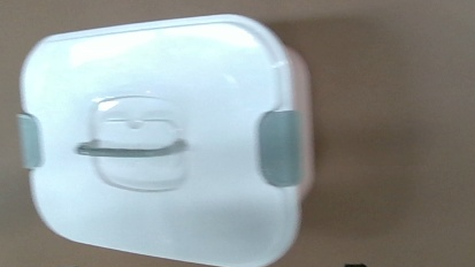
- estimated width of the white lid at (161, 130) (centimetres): 24.0
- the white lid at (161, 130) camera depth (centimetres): 44.0
